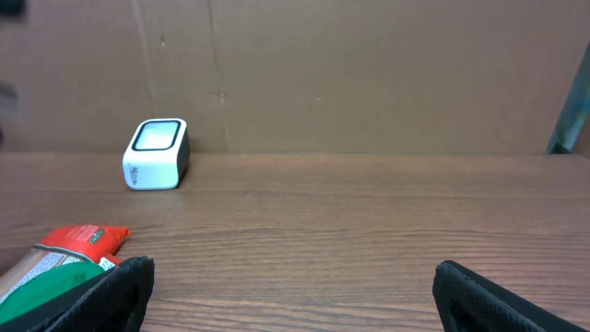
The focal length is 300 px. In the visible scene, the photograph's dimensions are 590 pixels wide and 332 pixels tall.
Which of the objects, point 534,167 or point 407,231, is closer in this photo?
point 407,231

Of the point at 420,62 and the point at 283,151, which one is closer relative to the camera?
the point at 420,62

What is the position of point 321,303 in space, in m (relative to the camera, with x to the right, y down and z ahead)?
(0.029, 0.139, 0.297)

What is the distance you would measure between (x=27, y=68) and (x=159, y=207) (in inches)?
17.69

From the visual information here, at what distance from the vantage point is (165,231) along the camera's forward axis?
40.3 cm

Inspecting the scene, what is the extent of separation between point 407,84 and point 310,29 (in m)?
0.21

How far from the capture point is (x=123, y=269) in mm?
82

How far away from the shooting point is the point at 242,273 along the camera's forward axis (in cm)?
33.5

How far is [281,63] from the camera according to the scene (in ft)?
1.84

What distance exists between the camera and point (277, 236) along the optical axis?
1.282ft

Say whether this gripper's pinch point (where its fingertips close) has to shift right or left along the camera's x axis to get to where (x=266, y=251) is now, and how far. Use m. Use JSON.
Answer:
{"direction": "left", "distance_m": 0.031}

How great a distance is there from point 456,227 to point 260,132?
1.292 feet

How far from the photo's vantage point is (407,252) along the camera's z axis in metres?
0.36

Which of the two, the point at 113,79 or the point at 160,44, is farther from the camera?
the point at 113,79

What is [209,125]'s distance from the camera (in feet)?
2.05

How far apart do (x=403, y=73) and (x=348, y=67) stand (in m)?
0.10

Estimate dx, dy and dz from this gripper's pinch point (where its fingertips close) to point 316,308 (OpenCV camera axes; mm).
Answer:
(24, 106, 198)

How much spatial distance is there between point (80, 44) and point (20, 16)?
0.370 ft

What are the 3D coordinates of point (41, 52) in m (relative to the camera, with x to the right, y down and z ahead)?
(-0.496, -0.222, 0.585)

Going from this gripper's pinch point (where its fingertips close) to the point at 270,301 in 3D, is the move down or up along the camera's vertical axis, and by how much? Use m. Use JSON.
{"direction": "down", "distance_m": 0.103}

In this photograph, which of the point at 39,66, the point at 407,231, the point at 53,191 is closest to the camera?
the point at 407,231

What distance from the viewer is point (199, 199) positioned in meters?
0.48

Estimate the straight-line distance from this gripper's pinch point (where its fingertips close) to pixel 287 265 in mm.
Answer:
264

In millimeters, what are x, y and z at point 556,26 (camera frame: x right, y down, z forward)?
(447, -234, 503)

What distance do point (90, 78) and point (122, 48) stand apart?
0.10 m

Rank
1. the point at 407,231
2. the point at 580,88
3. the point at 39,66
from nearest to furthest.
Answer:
the point at 407,231, the point at 580,88, the point at 39,66

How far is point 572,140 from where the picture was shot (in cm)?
59.0
